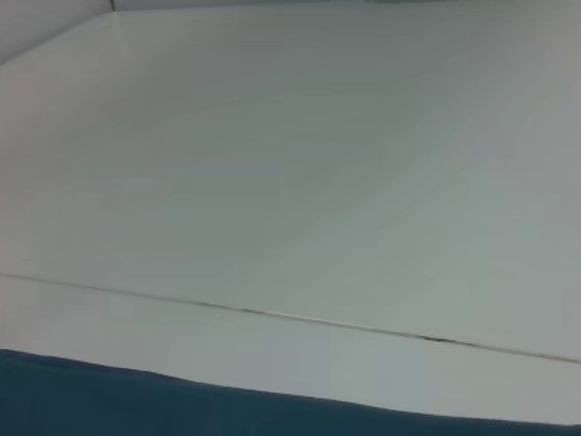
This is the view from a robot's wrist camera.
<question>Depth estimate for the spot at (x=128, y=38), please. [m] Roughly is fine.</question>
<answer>Somewhere near 1.10 meters.</answer>
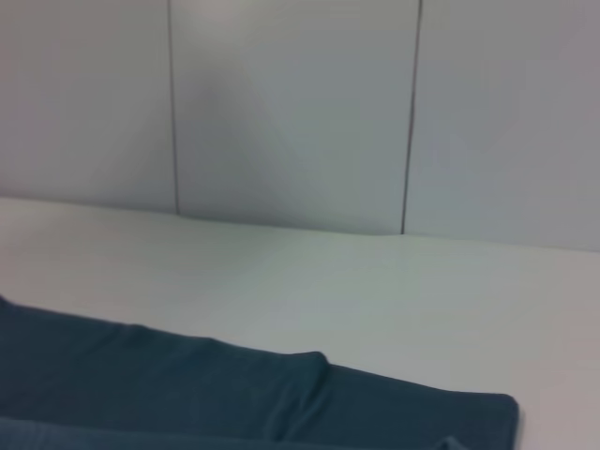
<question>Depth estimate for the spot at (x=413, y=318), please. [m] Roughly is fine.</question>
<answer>Somewhere near 0.60 meters.</answer>
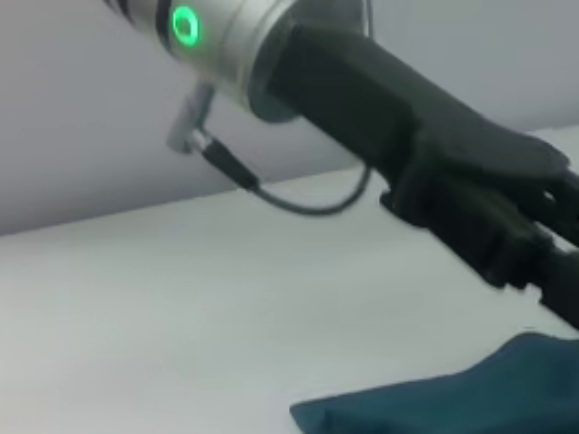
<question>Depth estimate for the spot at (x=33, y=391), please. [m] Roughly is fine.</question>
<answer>Somewhere near 0.68 meters.</answer>
